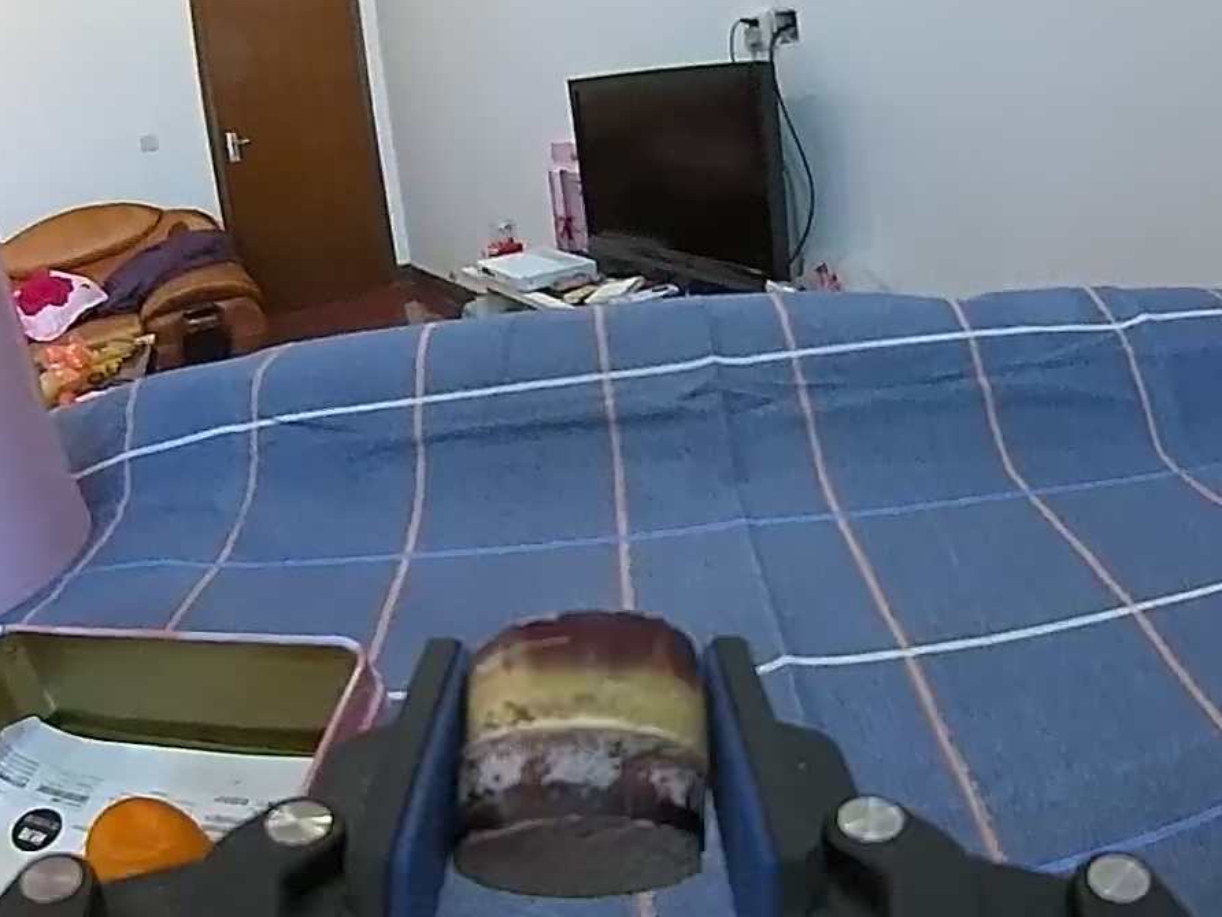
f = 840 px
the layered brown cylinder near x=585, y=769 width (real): 3 centimetres.
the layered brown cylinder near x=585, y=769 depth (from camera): 9 centimetres.
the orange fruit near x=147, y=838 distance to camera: 17 centimetres.
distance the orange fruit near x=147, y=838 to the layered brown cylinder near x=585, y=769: 15 centimetres.
